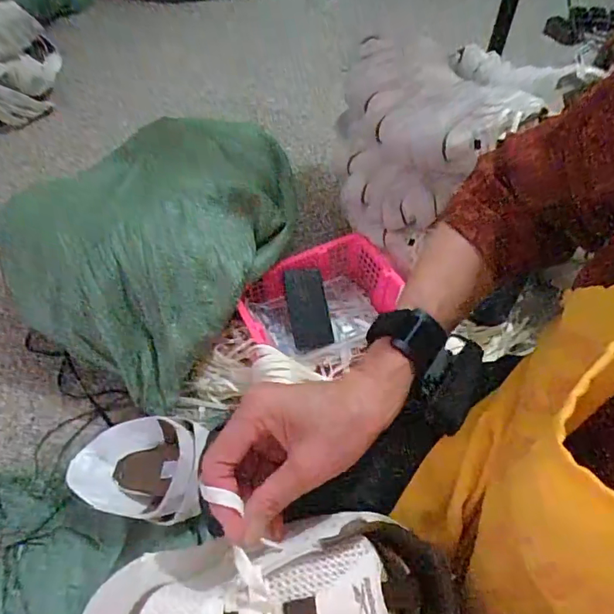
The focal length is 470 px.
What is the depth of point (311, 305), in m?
1.02
